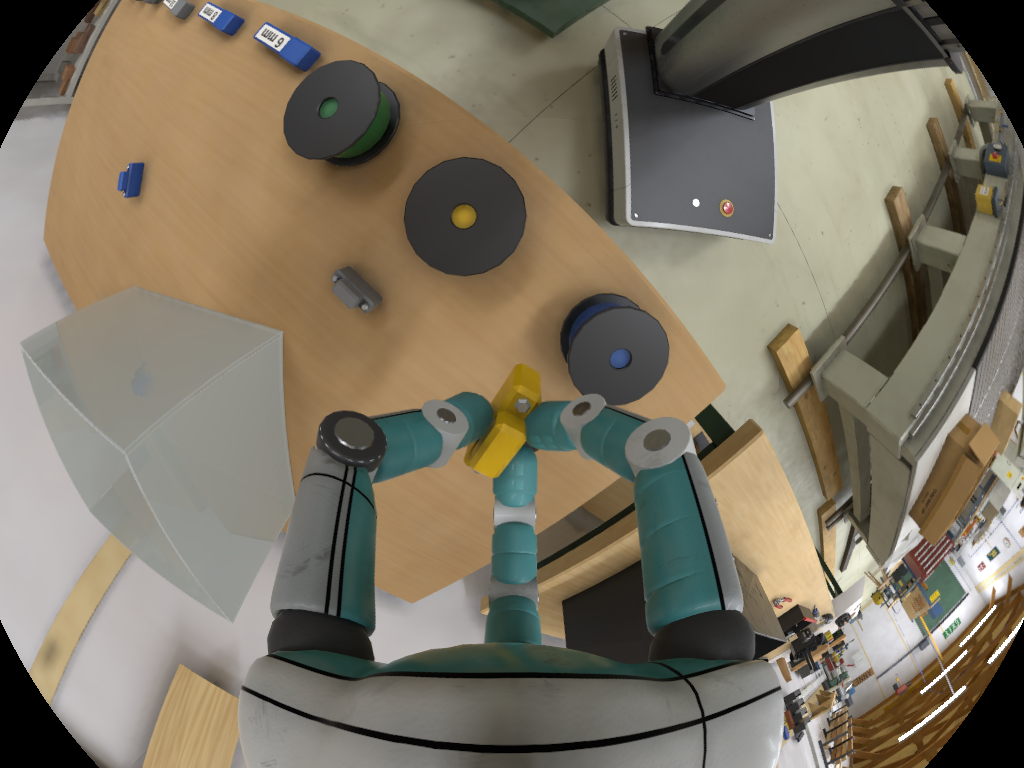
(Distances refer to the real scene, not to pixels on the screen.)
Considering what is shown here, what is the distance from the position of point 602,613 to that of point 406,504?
385mm

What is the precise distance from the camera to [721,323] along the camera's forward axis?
1.082 m

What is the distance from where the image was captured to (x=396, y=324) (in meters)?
0.277

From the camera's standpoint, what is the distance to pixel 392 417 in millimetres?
91

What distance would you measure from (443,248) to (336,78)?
15.7 cm

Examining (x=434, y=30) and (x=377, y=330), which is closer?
(x=377, y=330)

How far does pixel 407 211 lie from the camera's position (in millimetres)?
193

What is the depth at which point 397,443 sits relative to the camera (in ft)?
0.277

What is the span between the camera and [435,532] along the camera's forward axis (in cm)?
40.0

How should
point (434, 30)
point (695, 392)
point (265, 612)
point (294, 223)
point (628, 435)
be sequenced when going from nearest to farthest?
point (628, 435) < point (294, 223) < point (695, 392) < point (265, 612) < point (434, 30)

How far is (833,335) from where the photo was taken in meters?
1.077

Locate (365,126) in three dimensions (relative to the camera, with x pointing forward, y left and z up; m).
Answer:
(0.164, 0.096, 0.169)

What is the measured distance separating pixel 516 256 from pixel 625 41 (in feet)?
2.700

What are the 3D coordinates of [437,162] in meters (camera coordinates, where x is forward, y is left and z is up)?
(0.217, 0.057, 0.169)

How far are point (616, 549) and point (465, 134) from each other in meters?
0.566

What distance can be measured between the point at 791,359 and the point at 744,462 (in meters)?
1.069

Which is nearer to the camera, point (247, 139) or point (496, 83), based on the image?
point (247, 139)

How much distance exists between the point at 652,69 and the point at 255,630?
1.350 m

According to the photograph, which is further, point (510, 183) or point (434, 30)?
point (434, 30)

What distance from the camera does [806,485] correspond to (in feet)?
4.980

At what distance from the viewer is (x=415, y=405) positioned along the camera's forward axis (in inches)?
12.35

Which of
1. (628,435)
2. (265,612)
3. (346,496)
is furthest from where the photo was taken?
(265,612)

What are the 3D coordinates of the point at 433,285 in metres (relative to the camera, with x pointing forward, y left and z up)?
(0.263, 0.064, 0.080)
